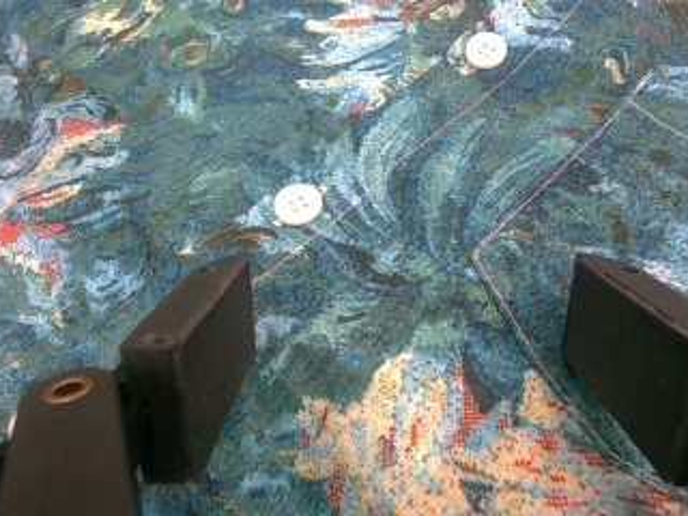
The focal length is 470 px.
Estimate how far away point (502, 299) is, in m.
0.108
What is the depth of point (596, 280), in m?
0.080
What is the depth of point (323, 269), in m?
0.115
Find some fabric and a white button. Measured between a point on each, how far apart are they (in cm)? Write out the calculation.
Fabric: pixel (121, 119), depth ≈ 14.8 cm
White button: pixel (484, 46), depth ≈ 15.3 cm
Gap across the image ≈ 11.9 cm
Depth gap = 15.3 - 14.8 = 0.5 cm
Straight-line distance = sqrt(gap across the image^2 + depth gap^2) = sqrt(11.9^2 + 0.5^2) = 11.9 cm
